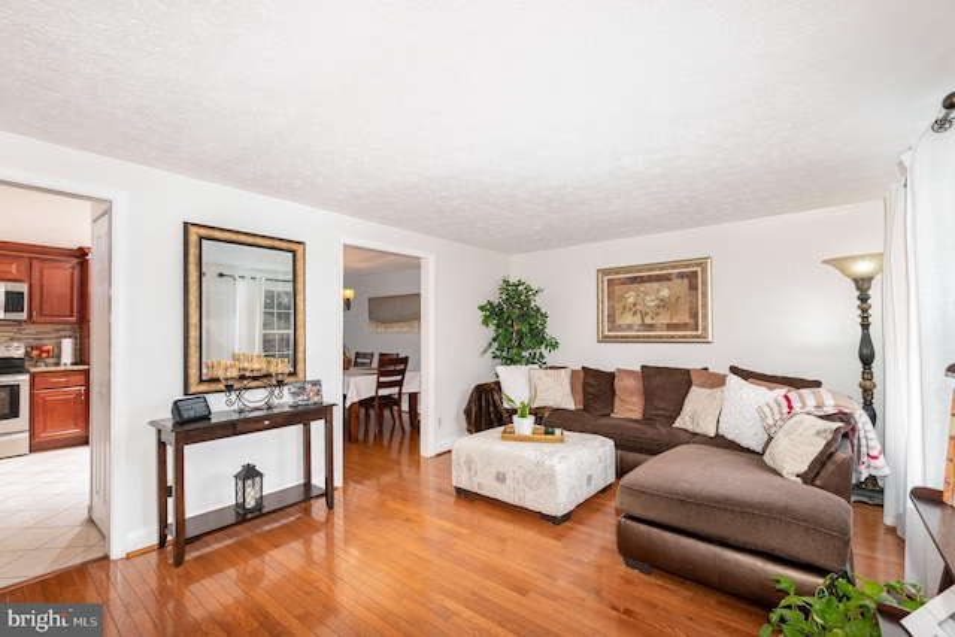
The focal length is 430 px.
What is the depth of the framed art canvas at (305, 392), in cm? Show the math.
Opposite edges: (287, 392), (322, 392)
Real size ≈ 25.8 cm
Size in the image = 322 - 287 = 35 px
Depth = focal length * real size / size in the image = 430 * 25.8 / 35 = 317.0 cm
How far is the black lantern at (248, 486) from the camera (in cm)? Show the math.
Opposite edges: (247, 463), (247, 514)
Real size ≈ 33.5 cm
Size in the image = 514 - 463 = 51 px
Depth = focal length * real size / size in the image = 430 * 33.5 / 51 = 282.5 cm
